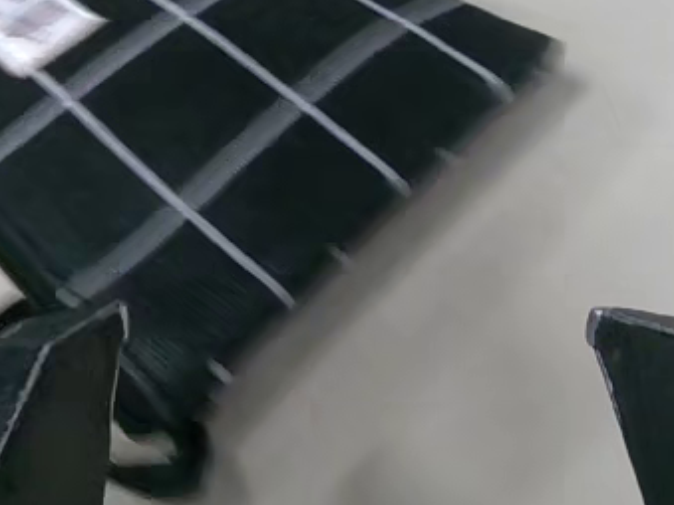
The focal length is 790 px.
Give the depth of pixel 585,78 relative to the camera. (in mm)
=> 193 millimetres.
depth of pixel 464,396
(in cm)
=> 15.5 centimetres.
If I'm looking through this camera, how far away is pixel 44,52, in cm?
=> 19.7 centimetres.
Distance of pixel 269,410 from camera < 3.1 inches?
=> No.
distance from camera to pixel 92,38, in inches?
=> 7.8 inches.
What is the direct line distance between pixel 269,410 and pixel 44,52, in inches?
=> 4.3 inches.
